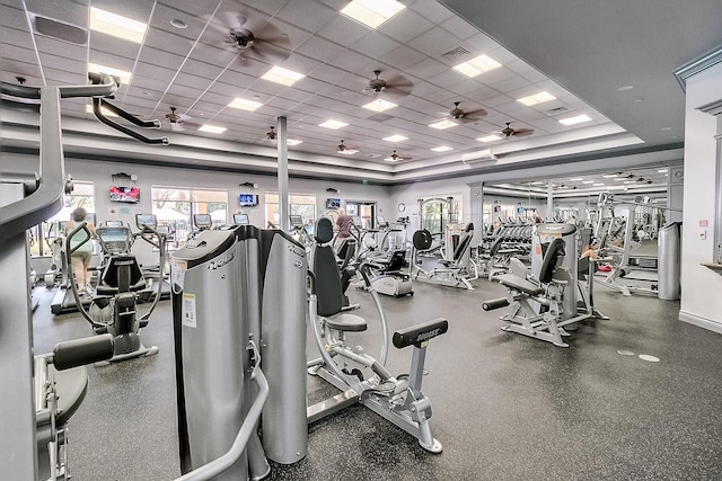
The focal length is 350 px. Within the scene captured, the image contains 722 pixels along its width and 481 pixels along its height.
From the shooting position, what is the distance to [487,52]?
4609mm

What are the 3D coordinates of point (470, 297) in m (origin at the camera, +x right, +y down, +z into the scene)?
(1.94, 1.01, 6.16)

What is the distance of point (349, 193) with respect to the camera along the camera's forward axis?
13648 mm

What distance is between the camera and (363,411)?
2.40 m

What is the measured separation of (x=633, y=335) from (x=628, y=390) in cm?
169

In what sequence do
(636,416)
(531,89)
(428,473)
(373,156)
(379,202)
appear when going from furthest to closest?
(379,202), (373,156), (531,89), (636,416), (428,473)

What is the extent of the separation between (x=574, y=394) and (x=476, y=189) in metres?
10.2

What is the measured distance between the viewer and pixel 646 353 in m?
3.46

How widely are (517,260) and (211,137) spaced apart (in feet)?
25.6

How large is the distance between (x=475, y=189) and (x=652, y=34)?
28.8ft

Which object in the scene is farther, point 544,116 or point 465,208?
point 465,208

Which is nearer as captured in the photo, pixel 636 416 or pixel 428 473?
pixel 428 473

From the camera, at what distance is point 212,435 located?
4.91ft

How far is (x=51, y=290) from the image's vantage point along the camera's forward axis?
22.8 ft

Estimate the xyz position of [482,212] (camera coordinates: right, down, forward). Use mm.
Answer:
(4133, -961, 11930)

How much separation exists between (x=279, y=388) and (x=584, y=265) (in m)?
4.53

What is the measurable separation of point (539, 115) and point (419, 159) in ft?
17.0

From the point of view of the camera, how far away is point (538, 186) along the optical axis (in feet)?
56.3

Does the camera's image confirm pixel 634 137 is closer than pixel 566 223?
No

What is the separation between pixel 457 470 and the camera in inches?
72.0

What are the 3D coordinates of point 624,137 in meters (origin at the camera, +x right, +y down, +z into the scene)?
(5.86, -2.28, 7.79)

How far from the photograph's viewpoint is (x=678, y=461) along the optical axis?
1.89 metres

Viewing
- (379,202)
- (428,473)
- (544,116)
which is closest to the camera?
(428,473)
